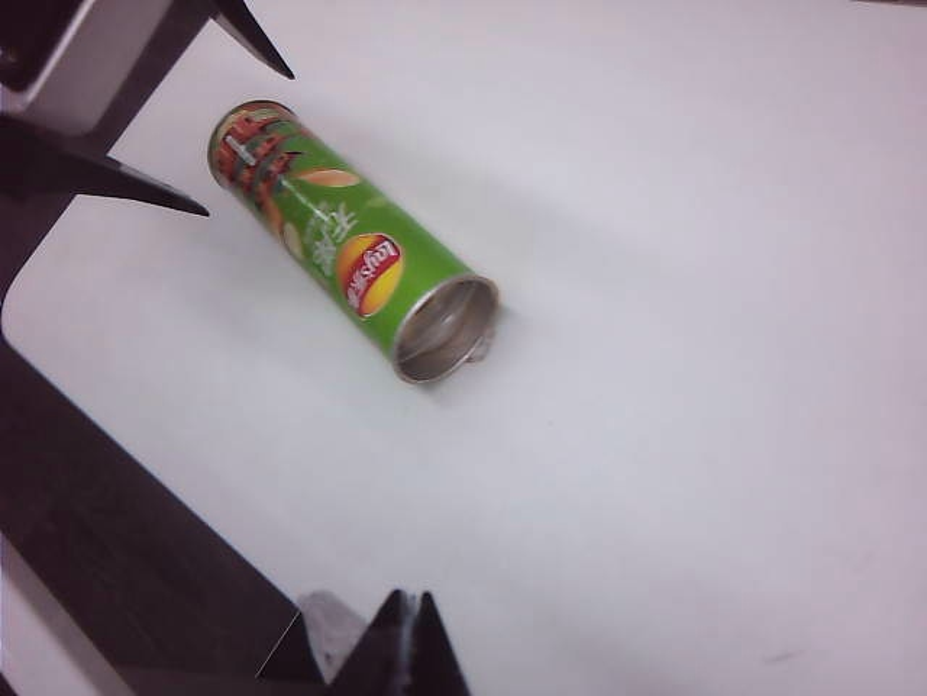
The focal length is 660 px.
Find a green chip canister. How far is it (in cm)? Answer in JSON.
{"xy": [397, 282], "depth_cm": 32.1}
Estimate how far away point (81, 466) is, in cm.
134.8
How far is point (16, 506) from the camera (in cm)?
136.7
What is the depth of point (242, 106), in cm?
41.7
